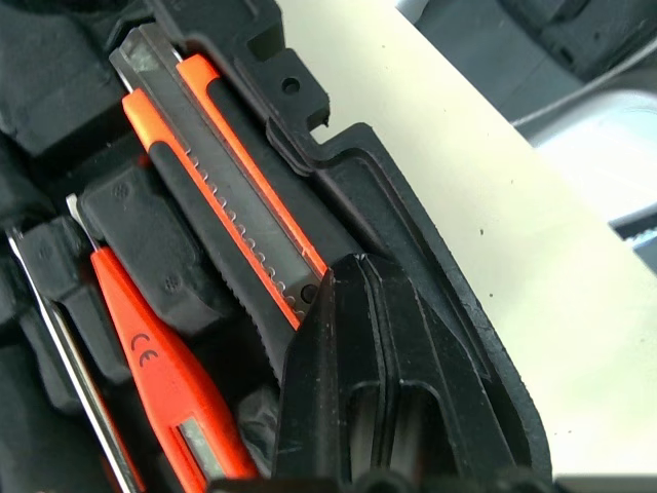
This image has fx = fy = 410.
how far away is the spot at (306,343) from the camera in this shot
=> 67 millimeters
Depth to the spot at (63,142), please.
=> 120 millimeters
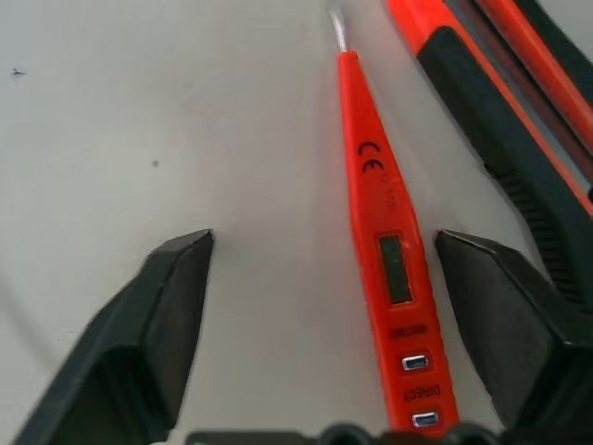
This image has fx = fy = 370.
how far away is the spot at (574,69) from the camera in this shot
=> 89 millimeters
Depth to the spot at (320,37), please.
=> 103 millimeters
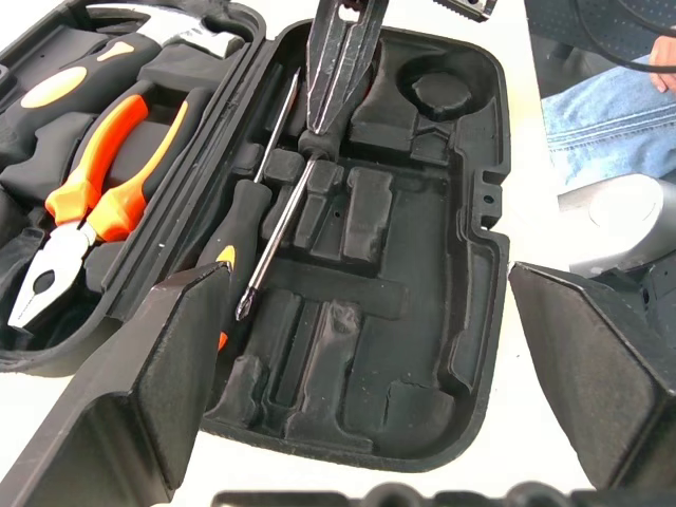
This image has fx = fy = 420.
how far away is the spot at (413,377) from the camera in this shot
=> 175 millimeters
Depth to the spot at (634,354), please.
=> 61 millimeters
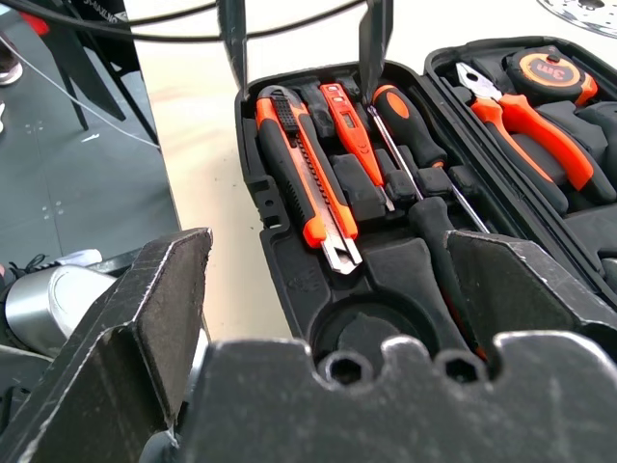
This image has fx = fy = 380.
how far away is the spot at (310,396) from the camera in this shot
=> 46 millimeters
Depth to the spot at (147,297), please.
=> 62 millimeters
